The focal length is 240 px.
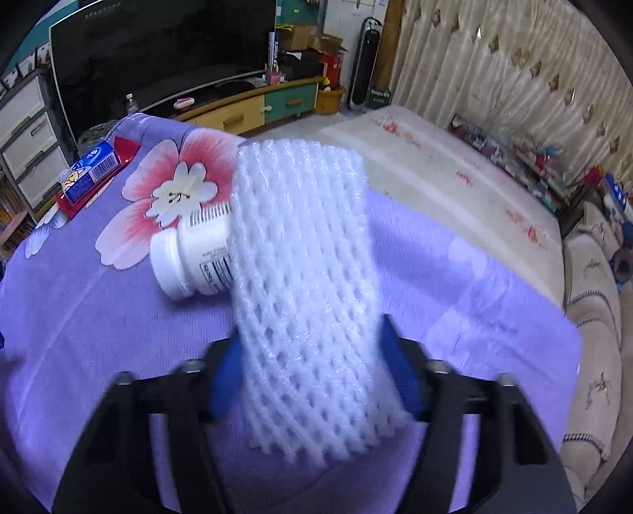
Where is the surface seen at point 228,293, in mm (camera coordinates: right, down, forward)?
(-51, 21, 136)

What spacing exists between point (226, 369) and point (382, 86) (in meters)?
2.632

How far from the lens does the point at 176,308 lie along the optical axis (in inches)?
5.07

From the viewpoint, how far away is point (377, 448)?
0.094 metres

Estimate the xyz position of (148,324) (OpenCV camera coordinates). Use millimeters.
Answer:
(-102, 40, 120)

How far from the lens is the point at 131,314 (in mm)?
121

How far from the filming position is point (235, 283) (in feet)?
0.306

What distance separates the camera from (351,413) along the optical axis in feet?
0.283

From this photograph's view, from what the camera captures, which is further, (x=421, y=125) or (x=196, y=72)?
(x=421, y=125)

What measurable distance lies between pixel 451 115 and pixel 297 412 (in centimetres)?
263.2

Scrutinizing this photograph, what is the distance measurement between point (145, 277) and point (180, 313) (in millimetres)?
41

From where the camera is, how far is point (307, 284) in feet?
0.308

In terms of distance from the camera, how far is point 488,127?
164.5 cm

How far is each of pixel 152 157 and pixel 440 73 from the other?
100.08 inches

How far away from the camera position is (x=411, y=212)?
156 millimetres

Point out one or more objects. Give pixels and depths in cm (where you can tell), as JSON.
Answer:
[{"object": "white foam net sleeve", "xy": [300, 253]}, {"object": "pill bottle", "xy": [194, 253], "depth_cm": 10.6}, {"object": "purple cloth", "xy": [99, 336]}]

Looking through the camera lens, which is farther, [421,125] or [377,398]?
[421,125]

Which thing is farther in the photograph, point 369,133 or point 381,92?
point 381,92
